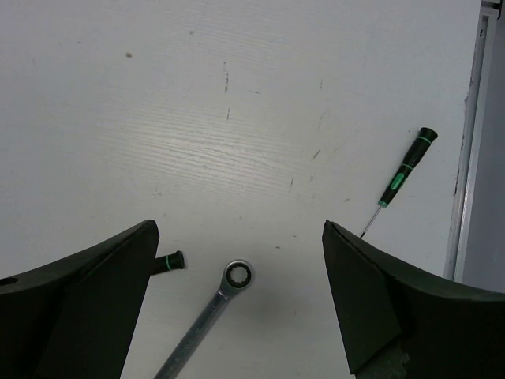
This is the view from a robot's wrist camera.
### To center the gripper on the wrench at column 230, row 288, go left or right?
left

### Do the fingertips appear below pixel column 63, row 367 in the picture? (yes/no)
no

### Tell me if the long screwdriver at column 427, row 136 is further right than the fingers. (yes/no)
yes

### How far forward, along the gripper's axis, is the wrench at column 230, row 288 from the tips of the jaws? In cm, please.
~4.8 cm

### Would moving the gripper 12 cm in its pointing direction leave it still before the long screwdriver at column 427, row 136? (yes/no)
yes

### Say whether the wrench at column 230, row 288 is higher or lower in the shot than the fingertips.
lower

